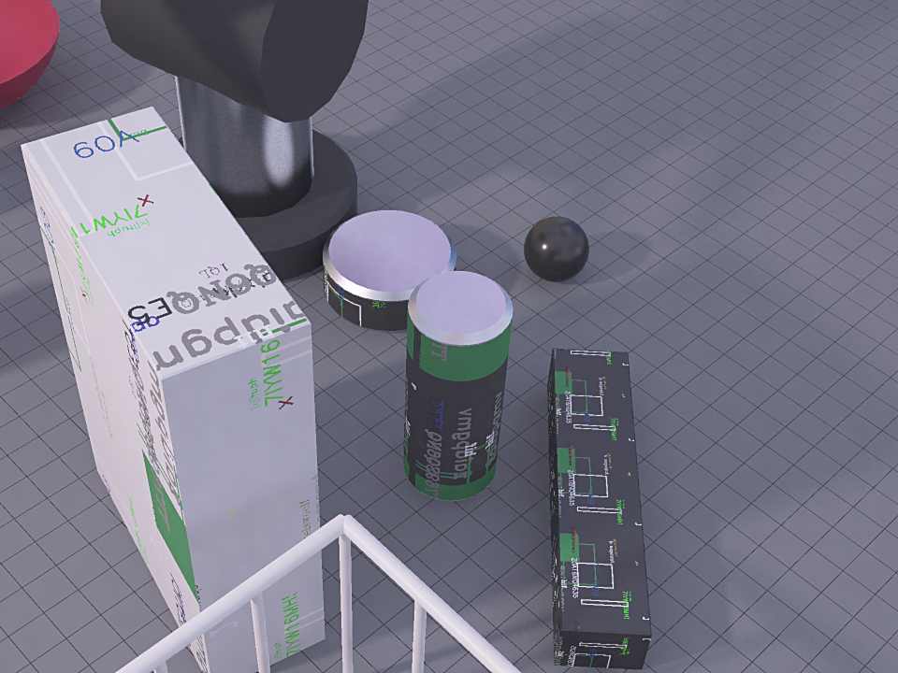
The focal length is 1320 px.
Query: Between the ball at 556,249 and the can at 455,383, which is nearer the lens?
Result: the can
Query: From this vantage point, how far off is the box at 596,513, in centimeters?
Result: approx. 69.8cm
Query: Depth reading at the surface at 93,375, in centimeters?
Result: approx. 63.4cm
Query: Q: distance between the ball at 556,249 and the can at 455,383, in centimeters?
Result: approx. 20.2cm
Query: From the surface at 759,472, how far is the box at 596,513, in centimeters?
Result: approx. 12.4cm
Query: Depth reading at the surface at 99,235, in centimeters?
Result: approx. 54.2cm
